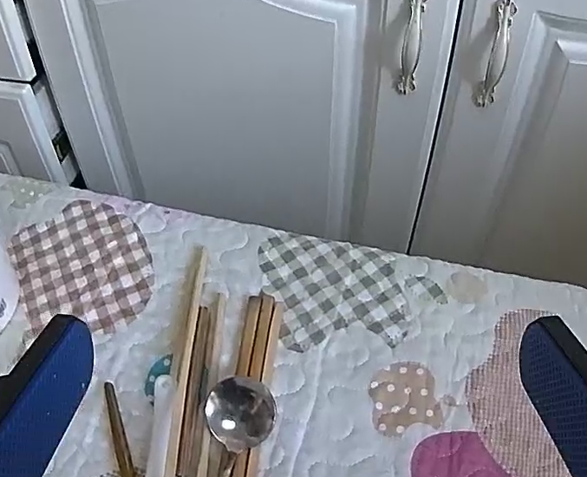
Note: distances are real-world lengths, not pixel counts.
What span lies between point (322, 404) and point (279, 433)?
3.1 centimetres

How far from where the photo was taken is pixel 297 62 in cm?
46.9

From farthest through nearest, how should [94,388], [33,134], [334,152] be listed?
[33,134], [334,152], [94,388]

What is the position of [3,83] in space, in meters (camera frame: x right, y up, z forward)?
(-0.346, 0.174, 0.548)

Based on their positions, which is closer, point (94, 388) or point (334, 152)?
point (94, 388)

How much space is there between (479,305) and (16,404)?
1.053ft

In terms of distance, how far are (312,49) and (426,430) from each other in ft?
1.08

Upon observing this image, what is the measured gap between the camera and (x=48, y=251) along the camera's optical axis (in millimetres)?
383

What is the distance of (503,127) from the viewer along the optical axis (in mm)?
469

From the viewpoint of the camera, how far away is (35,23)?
1.638 ft

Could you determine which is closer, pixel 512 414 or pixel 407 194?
pixel 512 414

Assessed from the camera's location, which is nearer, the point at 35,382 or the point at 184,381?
the point at 35,382

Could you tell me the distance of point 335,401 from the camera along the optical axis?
0.32 m

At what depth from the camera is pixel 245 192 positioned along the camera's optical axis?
2.071 ft

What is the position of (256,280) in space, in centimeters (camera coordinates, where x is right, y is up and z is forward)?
(-2.6, -2.9, 36.8)

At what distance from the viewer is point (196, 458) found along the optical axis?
29.1 cm

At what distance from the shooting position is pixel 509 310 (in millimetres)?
348

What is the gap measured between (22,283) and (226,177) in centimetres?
30.0

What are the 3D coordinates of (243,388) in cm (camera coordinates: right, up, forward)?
(-2.7, -8.3, 28.4)

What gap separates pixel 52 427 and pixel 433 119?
17.95 inches

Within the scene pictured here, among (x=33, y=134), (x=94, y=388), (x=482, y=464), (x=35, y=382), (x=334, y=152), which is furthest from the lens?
(x=33, y=134)

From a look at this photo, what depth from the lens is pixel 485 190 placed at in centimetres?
53.7

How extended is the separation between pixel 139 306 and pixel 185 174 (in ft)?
1.00
